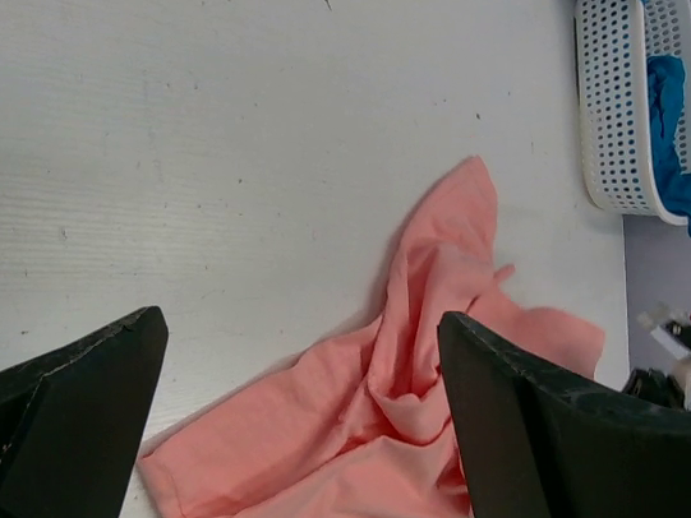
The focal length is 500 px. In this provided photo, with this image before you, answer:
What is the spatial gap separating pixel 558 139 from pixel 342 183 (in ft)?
1.247

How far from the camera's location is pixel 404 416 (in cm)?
37.1

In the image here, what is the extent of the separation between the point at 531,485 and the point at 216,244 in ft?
0.831

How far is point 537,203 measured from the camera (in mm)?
592

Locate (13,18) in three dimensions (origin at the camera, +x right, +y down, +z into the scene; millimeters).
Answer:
(-163, -119, 237)

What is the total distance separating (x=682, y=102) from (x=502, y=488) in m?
0.838

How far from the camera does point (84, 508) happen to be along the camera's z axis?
99 millimetres

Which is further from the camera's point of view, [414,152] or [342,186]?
[414,152]

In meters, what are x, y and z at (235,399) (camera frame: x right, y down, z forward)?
(-0.069, 0.088, 0.309)

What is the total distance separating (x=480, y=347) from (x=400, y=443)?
0.284 meters

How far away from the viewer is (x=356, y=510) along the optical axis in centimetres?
36.7

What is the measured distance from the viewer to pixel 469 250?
48.0 centimetres

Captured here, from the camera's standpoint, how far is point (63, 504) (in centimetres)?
9.0

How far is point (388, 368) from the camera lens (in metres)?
0.371

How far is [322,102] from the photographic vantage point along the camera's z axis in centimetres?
37.2

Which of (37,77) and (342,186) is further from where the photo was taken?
(342,186)

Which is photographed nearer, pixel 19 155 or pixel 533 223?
pixel 19 155
